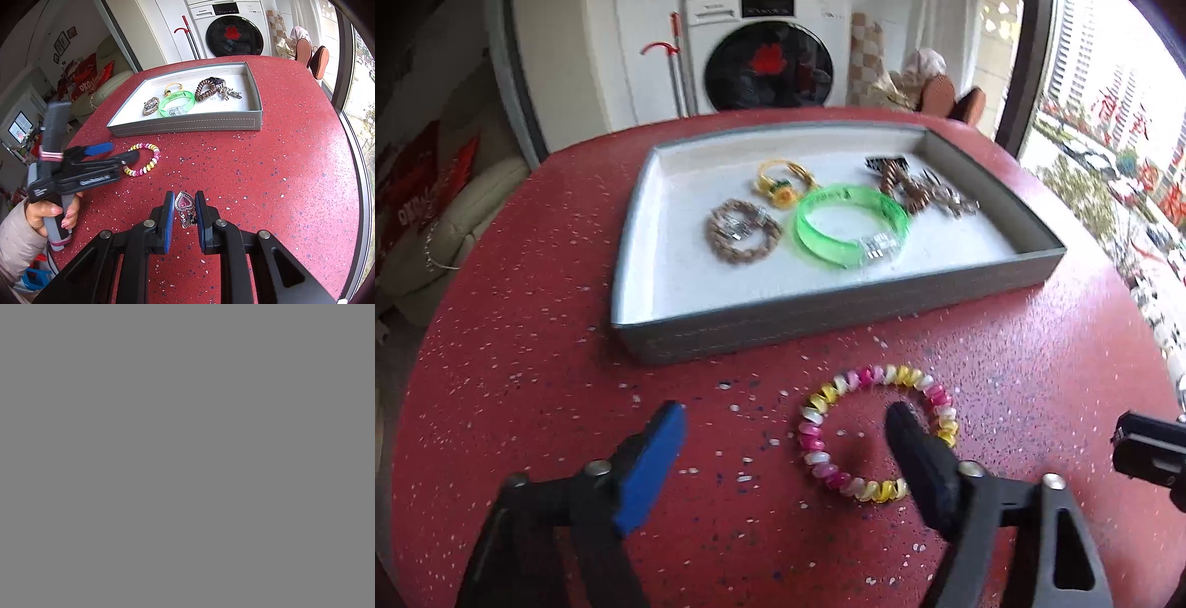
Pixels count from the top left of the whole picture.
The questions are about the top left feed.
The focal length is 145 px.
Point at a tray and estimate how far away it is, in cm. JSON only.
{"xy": [187, 123], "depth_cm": 21.3}
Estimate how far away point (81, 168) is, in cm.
13.7
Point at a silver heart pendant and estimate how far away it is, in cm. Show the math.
Location: (185, 203)
Endpoints: (183, 190), (187, 228)
Size in pixels = sqrt((187 - 183)^2 + (228 - 190)^2) = 38 px
Real size ≈ 3.3 cm
Depth = focal length * real size / size in pixels = 145 * 3.3 / 38 = 12.6 cm
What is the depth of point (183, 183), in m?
0.182
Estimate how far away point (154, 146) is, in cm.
23.0
